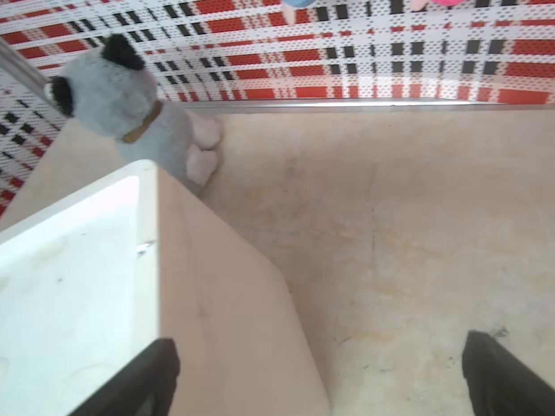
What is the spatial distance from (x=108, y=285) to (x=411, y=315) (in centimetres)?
31.0

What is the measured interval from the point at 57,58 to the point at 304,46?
56.2 cm

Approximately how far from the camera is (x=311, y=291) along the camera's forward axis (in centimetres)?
40.4

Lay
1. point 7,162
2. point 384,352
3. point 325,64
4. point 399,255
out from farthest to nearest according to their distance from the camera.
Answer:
point 7,162, point 325,64, point 399,255, point 384,352

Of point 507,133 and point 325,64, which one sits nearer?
point 507,133

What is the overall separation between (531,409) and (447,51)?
0.498 m

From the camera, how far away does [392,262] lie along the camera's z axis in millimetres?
382

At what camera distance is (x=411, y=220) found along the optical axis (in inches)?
15.62

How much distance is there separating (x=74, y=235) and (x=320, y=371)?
281 mm

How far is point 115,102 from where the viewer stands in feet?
1.413

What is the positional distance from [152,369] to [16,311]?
0.606 ft

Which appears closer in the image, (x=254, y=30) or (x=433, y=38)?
(x=433, y=38)

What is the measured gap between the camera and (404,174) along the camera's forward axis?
43.0cm

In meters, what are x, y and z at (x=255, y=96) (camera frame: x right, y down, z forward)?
(-0.043, -0.226, 0.648)

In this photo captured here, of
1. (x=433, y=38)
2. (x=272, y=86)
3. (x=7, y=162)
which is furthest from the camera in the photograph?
(x=7, y=162)

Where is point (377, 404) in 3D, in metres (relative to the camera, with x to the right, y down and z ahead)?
(0.111, 0.199, 0.324)

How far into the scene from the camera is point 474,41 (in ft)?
1.300

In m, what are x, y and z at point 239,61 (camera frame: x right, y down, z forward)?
(-0.069, -0.264, 0.576)

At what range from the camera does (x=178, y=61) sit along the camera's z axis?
0.622 metres

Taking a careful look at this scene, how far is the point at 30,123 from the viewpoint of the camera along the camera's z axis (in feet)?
2.599

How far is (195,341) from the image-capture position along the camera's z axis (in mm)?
164

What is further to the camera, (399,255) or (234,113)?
(234,113)

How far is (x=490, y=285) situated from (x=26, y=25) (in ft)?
2.974
